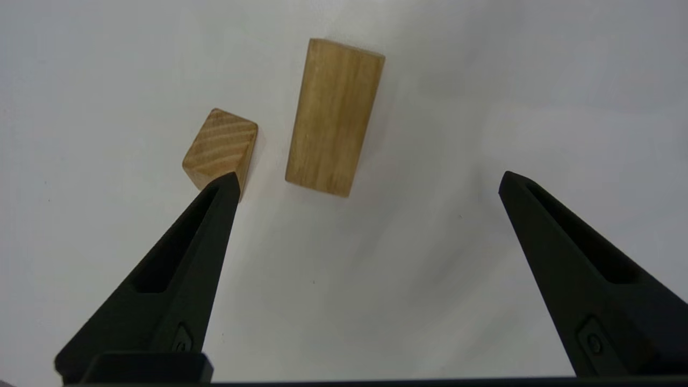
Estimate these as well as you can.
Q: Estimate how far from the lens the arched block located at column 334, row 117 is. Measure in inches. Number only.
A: 5.5
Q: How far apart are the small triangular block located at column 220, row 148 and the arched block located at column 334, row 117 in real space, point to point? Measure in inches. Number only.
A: 2.5
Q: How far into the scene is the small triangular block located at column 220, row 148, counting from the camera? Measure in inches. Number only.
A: 6.7
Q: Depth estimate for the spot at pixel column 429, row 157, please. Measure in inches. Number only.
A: 6.8
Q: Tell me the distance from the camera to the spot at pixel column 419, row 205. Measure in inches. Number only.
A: 7.3
